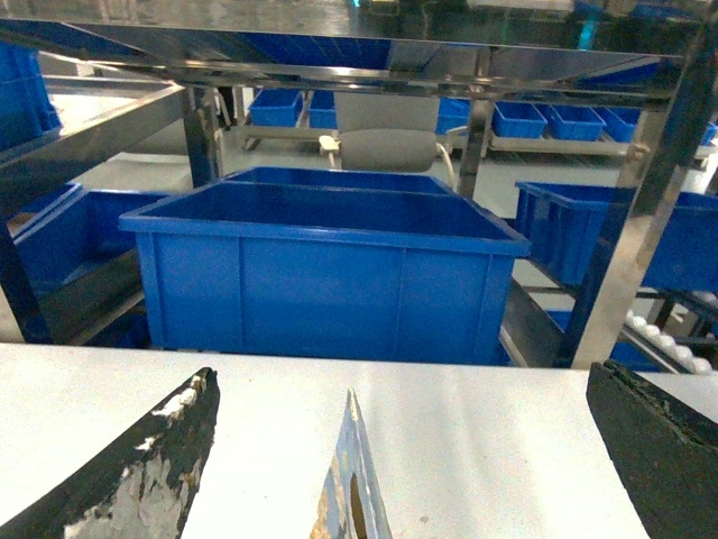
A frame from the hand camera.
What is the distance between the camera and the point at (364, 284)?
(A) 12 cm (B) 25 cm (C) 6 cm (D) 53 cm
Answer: (D)
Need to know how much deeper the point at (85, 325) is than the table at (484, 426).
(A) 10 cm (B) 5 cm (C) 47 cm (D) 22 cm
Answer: (D)
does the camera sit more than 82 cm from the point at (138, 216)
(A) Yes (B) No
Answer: (B)
